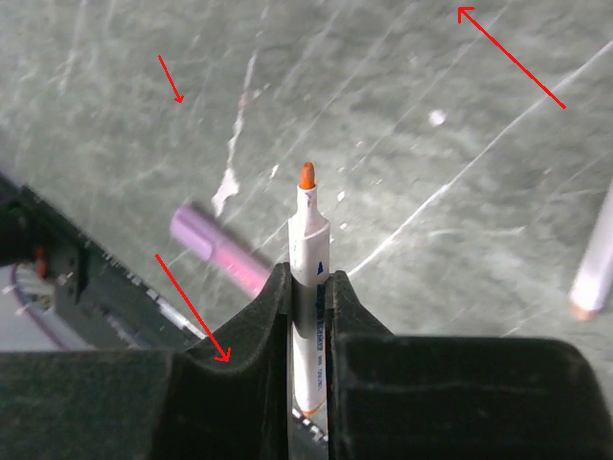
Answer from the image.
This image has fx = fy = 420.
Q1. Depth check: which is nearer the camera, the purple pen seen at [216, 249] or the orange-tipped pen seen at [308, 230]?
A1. the orange-tipped pen

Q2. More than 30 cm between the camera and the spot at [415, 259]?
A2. no

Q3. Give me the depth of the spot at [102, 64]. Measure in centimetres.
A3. about 32.7 cm

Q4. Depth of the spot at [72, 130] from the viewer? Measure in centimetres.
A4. about 37.4 cm

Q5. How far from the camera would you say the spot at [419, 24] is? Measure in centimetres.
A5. about 19.0 cm

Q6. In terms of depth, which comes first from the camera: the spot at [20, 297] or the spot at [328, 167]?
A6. the spot at [328, 167]

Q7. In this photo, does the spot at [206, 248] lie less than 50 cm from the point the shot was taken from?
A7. yes

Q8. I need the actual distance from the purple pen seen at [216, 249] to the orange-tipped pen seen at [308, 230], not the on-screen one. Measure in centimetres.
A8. about 17.4 cm

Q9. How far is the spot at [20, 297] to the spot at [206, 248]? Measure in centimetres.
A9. about 35.9 cm

